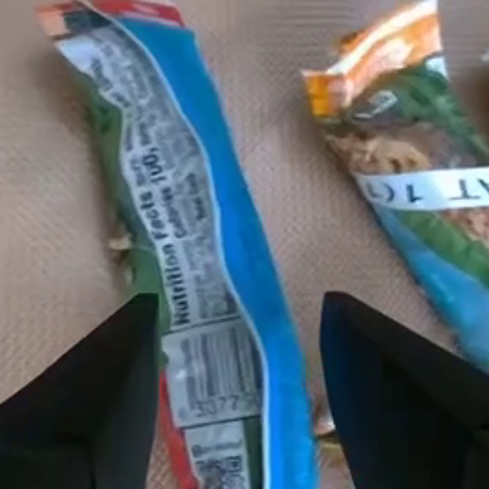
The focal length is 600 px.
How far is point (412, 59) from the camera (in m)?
0.153
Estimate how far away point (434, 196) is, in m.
0.139
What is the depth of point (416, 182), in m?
0.140
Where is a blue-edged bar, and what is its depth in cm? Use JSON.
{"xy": [184, 286], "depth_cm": 12.1}
